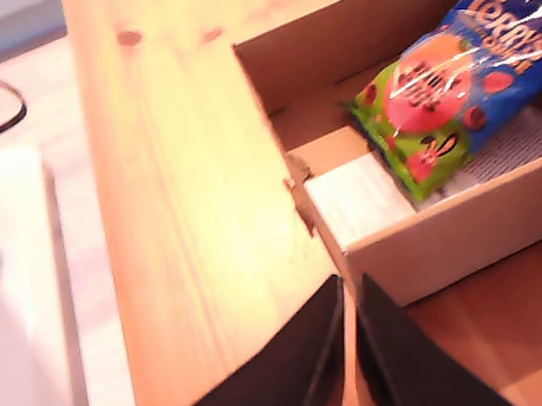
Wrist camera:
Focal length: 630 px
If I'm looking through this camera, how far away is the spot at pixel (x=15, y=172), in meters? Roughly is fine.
around 0.49 m
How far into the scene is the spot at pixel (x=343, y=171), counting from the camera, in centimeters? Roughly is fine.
around 41 cm
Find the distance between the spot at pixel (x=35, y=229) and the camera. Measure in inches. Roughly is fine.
around 18 in
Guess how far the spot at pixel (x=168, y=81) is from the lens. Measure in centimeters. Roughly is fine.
around 54 cm
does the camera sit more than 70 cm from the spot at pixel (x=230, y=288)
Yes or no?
no
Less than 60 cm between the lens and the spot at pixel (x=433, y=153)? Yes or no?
yes
